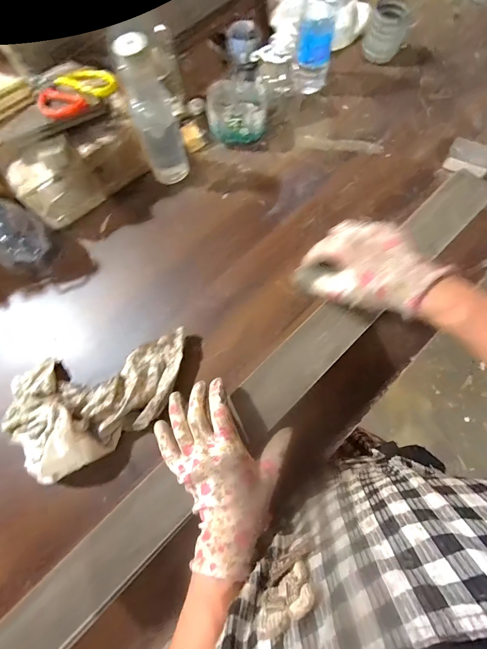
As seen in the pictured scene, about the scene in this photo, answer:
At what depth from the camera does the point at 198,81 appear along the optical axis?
2.183 feet

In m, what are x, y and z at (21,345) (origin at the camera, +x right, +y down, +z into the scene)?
(-0.353, 0.033, 0.497)

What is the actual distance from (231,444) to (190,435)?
0.048m

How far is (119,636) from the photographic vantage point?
15.19 inches

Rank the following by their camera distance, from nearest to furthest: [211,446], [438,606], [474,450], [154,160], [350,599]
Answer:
[438,606], [350,599], [211,446], [154,160], [474,450]

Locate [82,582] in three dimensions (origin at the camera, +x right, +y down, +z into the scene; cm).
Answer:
(-16.7, 26.8, 32.5)

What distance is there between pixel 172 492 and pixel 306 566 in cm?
19.4

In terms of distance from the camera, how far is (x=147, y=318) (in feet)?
1.664

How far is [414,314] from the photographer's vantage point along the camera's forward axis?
0.939ft

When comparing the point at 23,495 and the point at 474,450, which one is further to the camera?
the point at 474,450

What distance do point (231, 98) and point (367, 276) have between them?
46.4 cm

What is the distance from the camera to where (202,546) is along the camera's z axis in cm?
29.4

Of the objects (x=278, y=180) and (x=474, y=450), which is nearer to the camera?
(x=278, y=180)

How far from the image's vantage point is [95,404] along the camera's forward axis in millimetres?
425

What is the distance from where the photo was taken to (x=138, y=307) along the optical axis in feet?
1.672

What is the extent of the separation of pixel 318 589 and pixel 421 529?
0.079 metres

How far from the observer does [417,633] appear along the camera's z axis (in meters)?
0.153

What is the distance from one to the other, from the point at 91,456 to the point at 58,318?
0.232 meters

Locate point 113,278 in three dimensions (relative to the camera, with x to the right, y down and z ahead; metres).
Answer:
(-0.216, -0.076, 0.520)

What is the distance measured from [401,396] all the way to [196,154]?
3.891ft

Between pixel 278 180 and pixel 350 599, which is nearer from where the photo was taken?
pixel 350 599

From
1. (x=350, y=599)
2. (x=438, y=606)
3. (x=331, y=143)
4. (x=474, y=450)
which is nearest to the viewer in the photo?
(x=438, y=606)

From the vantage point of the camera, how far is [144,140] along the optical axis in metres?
0.498
